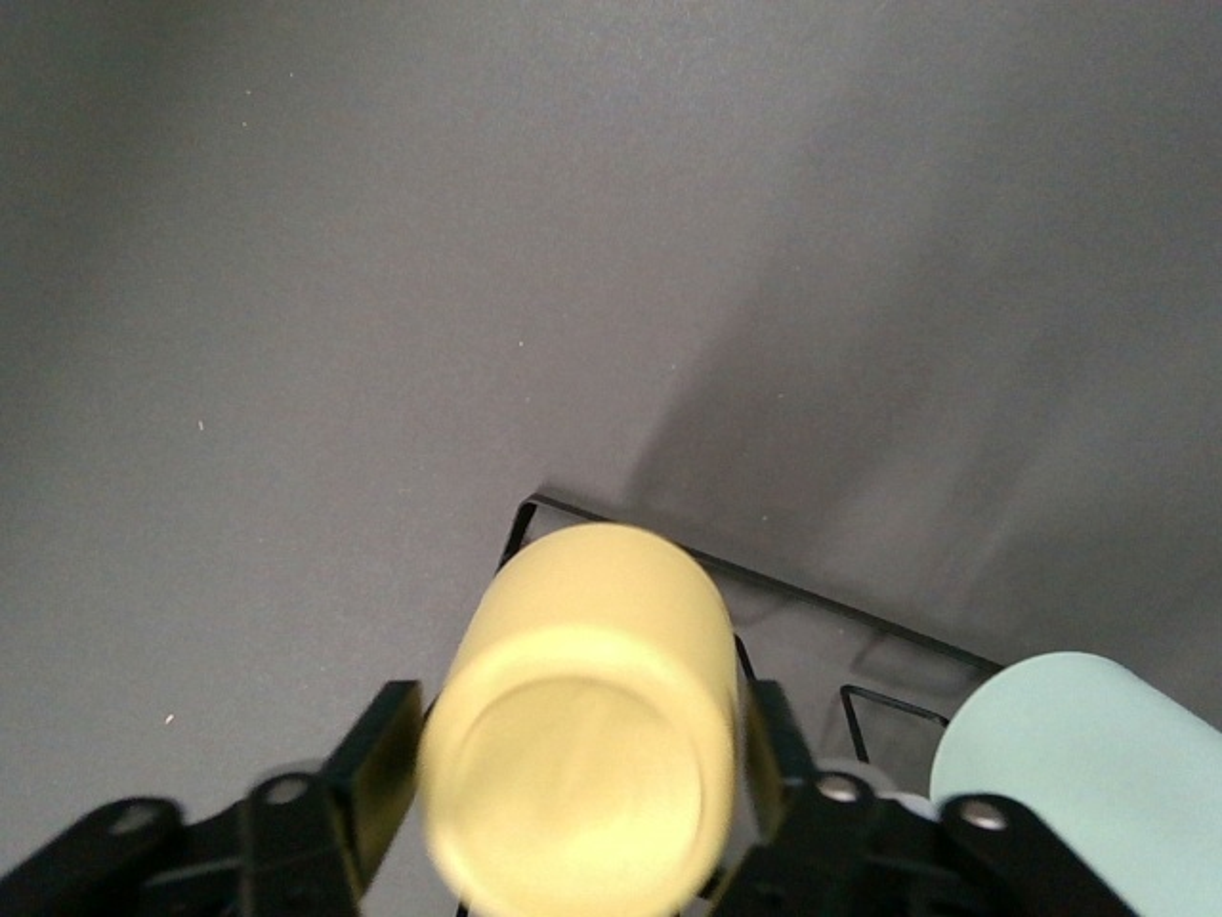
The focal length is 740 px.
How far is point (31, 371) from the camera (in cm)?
30.4
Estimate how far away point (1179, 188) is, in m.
0.272
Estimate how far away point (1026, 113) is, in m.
0.272
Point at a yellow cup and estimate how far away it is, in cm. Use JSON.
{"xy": [575, 763], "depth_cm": 13.0}
